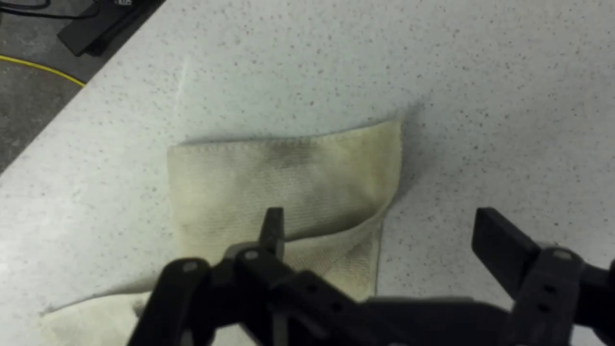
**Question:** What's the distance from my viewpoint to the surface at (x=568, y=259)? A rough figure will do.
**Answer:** Around 11 centimeters.

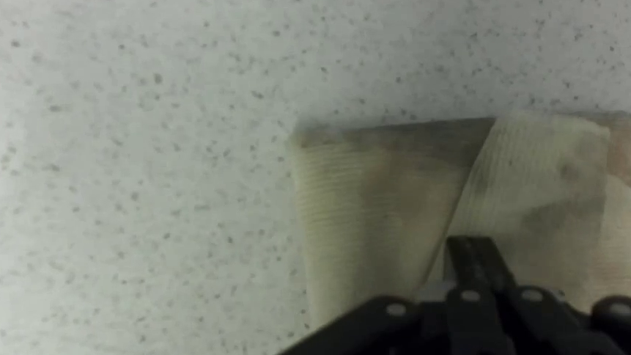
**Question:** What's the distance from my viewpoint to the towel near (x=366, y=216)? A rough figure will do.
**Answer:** Around 18 centimeters.

